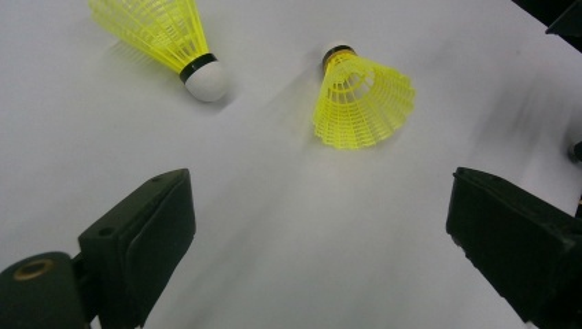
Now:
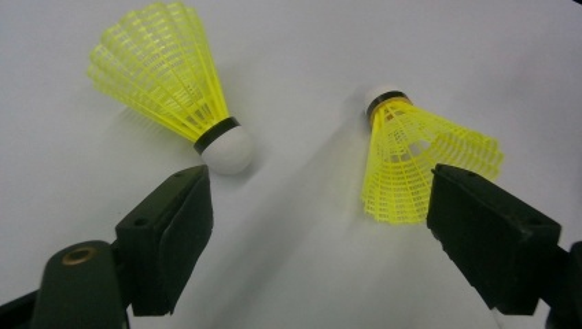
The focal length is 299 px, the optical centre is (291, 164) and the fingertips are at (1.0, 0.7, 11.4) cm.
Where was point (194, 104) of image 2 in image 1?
[181, 39]
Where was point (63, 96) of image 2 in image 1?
[57, 27]
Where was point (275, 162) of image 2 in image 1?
[246, 97]
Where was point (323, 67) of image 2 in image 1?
[289, 25]
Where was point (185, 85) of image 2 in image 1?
[175, 21]
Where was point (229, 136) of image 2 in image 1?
[209, 67]
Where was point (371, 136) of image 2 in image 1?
[324, 79]
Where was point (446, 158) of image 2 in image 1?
[380, 99]
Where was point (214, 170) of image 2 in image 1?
[195, 97]
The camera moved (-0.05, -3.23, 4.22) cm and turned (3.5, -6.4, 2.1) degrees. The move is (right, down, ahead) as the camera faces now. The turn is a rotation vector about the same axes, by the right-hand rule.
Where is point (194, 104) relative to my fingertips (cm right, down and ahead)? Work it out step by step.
In image 1: (181, 39)
Lens distortion: small
Without the rotation = (181, 39) rotated by (-3.5, 6.4, -2.1) degrees = (216, 67)
Parallax in y = 67 - 104 = -37 px
Pixels from centre = 67 - 164 = -97 px
Depth = (focal length * move down - pixels from centre * move ahead) / parallax = (299 * (-3.23) - (-97) * 4.22) / (-37) = (-965.77 - (-409.34)) / (-37) = -556.43 / (-37) = 15.0 cm
Right of the camera = (x - centre x) * depth / focal length = (194 - 291) * 15.0 / 299 = -4.9 cm
Down from the camera = (y - centre y) * depth / focal length = (104 - 164) * 15.0 / 299 = -3.0 cm
Offset = (right, down, depth) - fingertips = (-4.9, -3.0, 15.0) - (1.0, 0.7, 11.4) = (-5.9, -3.7, 3.6) cm
Between the fingers? no
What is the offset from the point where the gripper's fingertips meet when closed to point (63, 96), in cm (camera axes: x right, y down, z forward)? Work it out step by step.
In image 1: (57, 27)
Lens distortion: small
Without the rotation = (57, 27) rotated by (-3.5, 6.4, -2.1) degrees = (107, 65)
Parallax in x = 107 - 63 = 44 px
Pixels from centre = 107 - 291 = -184 px
Depth = (focal length * move right - pixels from centre * move ahead) / parallax = (299 * (-0.05) - (-184) * 4.22) / 44 = (-14.95 - (-776.48)) / 44 = 761.53 / 44 = 17.3 cm
Right of the camera = (x - centre x) * depth / focal length = (63 - 291) * 17.3 / 299 = -13.2 cm
Down from the camera = (y - centre y) * depth / focal length = (96 - 164) * 17.3 / 299 = -3.9 cm
Offset = (right, down, depth) - fingertips = (-13.2, -3.9, 17.3) - (1.0, 0.7, 11.4) = (-14.2, -4.6, 5.9) cm
Between the fingers? no
